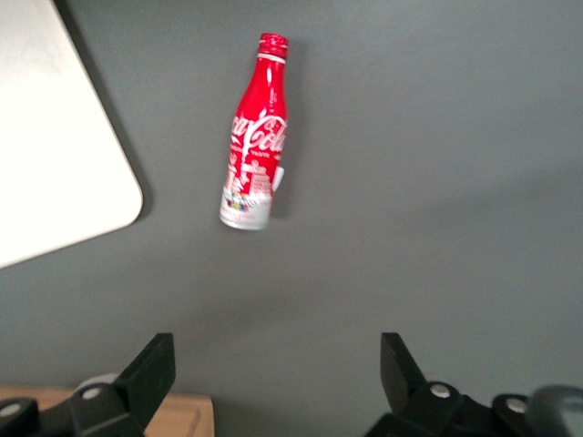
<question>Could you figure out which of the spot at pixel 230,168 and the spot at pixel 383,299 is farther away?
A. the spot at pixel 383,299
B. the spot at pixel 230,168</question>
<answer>A.</answer>
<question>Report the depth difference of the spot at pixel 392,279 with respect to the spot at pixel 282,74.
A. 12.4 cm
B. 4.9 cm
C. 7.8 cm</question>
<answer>C.</answer>
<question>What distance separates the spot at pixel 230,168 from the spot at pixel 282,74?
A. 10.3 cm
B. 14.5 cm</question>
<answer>A.</answer>
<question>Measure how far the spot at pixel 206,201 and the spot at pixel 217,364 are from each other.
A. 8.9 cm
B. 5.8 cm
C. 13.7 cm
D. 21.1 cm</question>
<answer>D.</answer>
